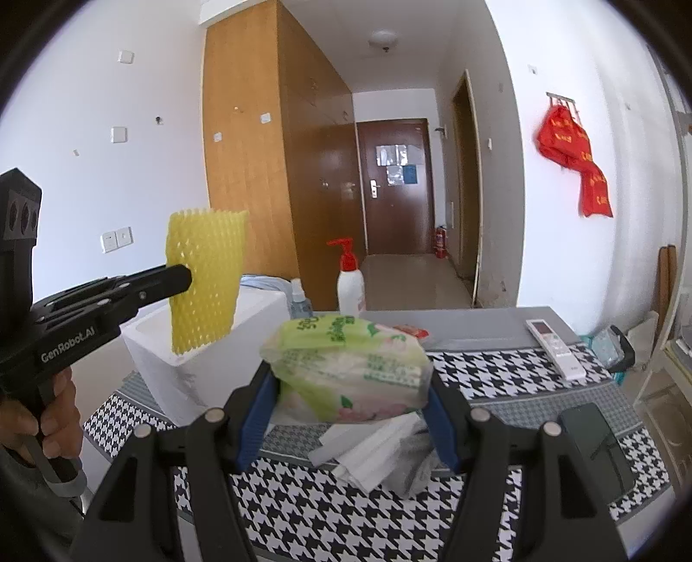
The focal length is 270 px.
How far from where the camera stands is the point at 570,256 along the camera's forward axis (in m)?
1.065

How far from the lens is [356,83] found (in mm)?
2715

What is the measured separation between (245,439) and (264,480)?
0.245 metres

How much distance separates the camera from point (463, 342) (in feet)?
1.490

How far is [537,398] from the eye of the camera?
288 mm

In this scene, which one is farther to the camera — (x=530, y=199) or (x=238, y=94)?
(x=238, y=94)

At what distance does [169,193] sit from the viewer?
1163 mm

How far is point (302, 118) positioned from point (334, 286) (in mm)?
1410

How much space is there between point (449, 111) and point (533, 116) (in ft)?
6.120

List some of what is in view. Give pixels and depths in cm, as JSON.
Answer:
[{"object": "remote", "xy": [553, 346], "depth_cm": 35.7}, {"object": "green tissue pack", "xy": [346, 363], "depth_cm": 10.1}, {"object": "spray bottle", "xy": [350, 281], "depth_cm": 42.4}, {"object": "houndstooth table cover", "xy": [475, 376], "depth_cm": 36.5}, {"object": "loose white papers", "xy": [372, 454], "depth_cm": 25.4}]

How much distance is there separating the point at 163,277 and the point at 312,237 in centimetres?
170.7

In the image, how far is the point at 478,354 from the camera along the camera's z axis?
0.415 meters

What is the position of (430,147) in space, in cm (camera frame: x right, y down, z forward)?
(119.5, -208.0, 321.3)

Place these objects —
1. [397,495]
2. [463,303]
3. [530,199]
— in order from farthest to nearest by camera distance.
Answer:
[463,303] → [530,199] → [397,495]

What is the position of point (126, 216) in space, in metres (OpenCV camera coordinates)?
(-1.055, -0.374, 0.901)

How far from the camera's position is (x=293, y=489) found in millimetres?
227

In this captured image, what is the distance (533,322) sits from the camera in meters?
0.445

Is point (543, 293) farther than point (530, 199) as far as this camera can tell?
Yes
